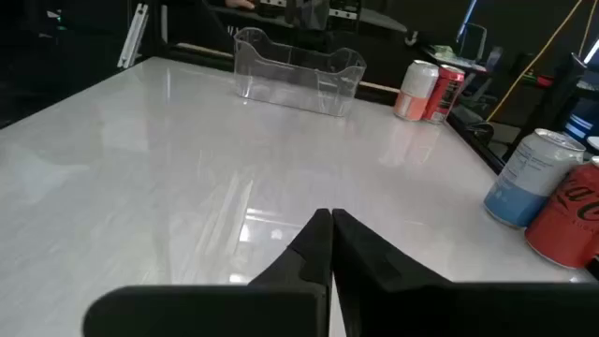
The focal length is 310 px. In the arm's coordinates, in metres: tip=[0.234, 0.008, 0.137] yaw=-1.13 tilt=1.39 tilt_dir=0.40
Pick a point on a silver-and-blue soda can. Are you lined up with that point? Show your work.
Silver-and-blue soda can: pixel (547, 153)
Spot straight below the gripper: below the picture
Error right in the picture ~ 0.288 m
Error up in the picture ~ 0.228 m
Picture right, in the arm's axes = (cos(yaw), sin(yaw)) = (cos(-1.13), sin(-1.13)) = (0.427, -0.904)
Picture up, in the arm's axes = (-sin(yaw), cos(yaw)) = (0.904, 0.427)
Move = error right * picture right + error up * picture up = 0.288 * (0.427, -0.904) + 0.228 * (0.904, 0.427) = (0.329, -0.163) m
Goal = tip + move = (0.234, 0.008) + (0.329, -0.163) = (0.563, -0.155) m
Length of the move = sqrt(0.329**2 + (-0.163)**2) = 0.367 m
Lined up (within 0.02 m)? 0.367 >= 0.02, so no
